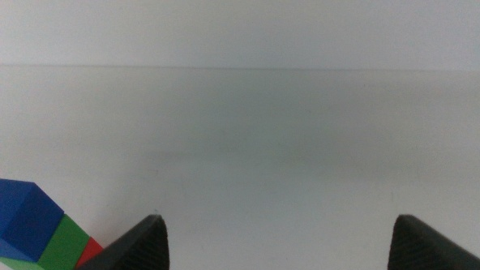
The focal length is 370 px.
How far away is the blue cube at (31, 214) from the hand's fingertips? Looks like 275 millimetres.
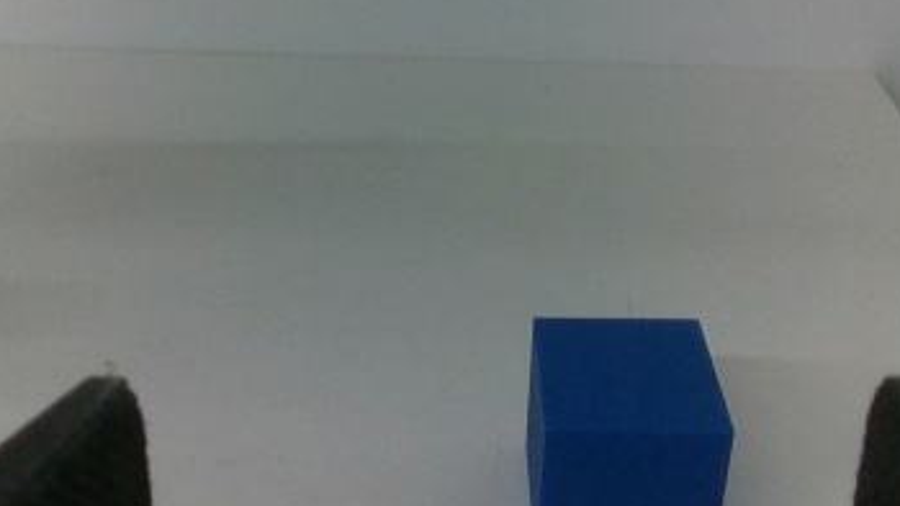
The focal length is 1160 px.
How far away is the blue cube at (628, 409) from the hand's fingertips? Looks like 199 millimetres.
